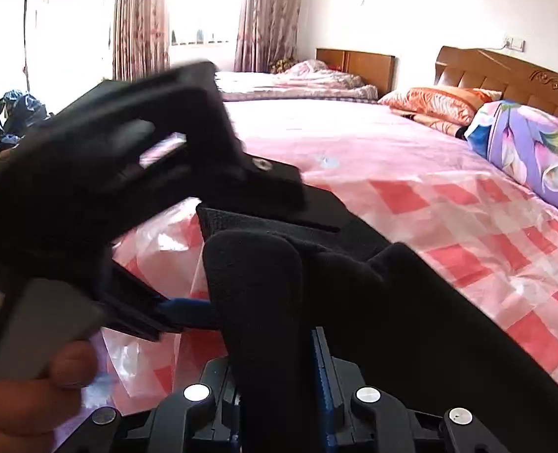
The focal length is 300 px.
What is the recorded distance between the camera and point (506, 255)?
10.70 inches

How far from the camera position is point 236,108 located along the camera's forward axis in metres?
1.204

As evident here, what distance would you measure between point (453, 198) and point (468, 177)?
4.20 inches

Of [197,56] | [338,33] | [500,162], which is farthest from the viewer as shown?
[197,56]

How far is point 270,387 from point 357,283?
0.089m

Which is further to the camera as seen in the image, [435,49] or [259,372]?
[435,49]

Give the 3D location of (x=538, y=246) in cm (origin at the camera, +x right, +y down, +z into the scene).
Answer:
(35.3, 1.4, 30.2)

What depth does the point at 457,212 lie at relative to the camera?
319 millimetres

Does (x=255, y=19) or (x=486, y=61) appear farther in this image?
(x=255, y=19)

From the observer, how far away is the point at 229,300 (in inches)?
4.10

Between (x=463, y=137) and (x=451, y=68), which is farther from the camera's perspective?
(x=451, y=68)

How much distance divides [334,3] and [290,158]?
3270 millimetres

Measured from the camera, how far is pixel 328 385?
0.080 metres

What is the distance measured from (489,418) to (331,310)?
0.362ft

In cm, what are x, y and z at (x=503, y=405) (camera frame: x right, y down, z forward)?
(12.6, 9.4, 11.2)

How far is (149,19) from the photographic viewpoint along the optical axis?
283.6 cm

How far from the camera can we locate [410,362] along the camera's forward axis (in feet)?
0.457

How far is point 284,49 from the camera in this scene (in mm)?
3594

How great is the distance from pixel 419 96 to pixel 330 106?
1.614 feet

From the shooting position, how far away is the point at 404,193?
0.332 m

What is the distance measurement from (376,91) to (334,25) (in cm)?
124.4

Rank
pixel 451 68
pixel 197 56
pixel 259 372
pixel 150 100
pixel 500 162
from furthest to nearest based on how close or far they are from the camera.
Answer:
pixel 197 56 > pixel 451 68 > pixel 500 162 > pixel 259 372 > pixel 150 100

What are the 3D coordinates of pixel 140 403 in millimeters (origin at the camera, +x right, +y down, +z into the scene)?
(-106, 132, 185)
